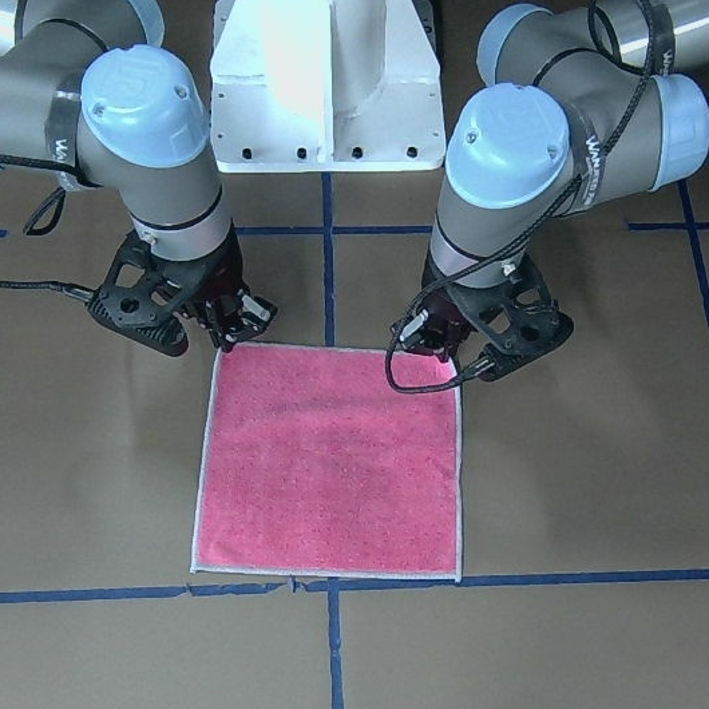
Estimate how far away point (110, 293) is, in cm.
72.6
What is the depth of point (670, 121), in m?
0.645
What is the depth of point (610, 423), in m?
0.916
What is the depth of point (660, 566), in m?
0.852
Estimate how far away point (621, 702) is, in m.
0.805
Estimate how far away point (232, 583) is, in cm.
82.4
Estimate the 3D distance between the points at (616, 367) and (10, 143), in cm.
58.5
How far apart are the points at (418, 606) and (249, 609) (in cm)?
14.9
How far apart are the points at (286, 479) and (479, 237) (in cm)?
31.3
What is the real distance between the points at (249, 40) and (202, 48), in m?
0.102
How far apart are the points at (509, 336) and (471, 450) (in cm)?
18.5
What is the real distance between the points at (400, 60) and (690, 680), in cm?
74.3
